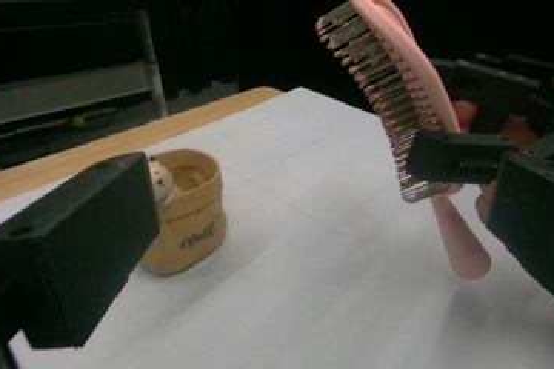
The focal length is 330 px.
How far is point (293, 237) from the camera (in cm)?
32.5
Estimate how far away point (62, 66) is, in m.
1.405
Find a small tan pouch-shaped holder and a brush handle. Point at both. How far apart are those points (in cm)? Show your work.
Small tan pouch-shaped holder: at (191, 212), depth ≈ 25.6 cm
Brush handle: at (470, 260), depth ≈ 23.9 cm
Offset in the image plane ≈ 20.8 cm
Depth offset = 25.6 - 23.9 = 1.7 cm
Straight-line distance = sqrt(offset in the image plane^2 + depth offset^2) = sqrt(20.8^2 + 1.7^2) = 20.9 cm
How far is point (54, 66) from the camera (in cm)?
138.4
